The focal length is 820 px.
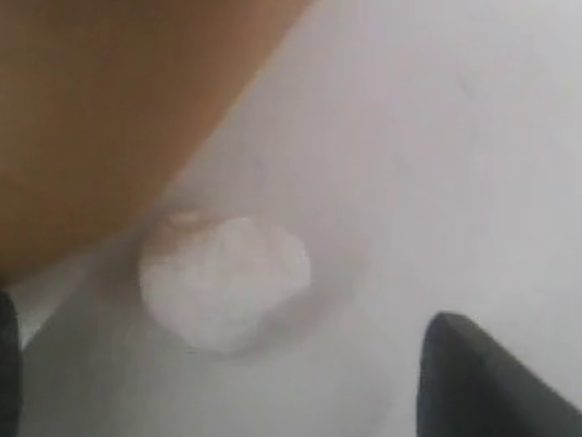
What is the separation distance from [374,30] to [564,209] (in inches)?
1.86

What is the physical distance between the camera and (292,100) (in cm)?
14.8

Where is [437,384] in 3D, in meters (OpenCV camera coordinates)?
(0.019, 0.022, 0.115)

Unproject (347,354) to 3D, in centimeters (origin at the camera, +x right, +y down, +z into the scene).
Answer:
(0.9, 2.1, 13.3)

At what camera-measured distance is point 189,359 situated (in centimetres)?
12.8

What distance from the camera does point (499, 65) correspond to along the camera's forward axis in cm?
16.0

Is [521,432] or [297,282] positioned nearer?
[521,432]

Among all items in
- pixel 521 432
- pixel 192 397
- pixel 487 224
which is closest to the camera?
pixel 521 432

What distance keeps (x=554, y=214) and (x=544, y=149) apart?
0.013 meters

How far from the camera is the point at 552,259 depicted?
0.147m

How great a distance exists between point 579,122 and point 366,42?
42 millimetres

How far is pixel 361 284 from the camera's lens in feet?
0.453

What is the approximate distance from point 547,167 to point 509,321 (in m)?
0.031

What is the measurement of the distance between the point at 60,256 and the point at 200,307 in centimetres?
2.3

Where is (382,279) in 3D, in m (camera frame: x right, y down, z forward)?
(0.015, 0.010, 0.139)

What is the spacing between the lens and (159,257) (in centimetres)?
13.0

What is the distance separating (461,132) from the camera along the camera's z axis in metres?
0.153

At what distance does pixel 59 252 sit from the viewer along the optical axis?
4.86 inches

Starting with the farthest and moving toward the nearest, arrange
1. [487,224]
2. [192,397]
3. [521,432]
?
1. [487,224]
2. [192,397]
3. [521,432]

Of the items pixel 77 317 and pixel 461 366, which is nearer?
pixel 461 366

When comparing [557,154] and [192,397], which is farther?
[557,154]

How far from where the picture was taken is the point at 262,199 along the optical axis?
140 millimetres

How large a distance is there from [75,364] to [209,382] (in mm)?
20
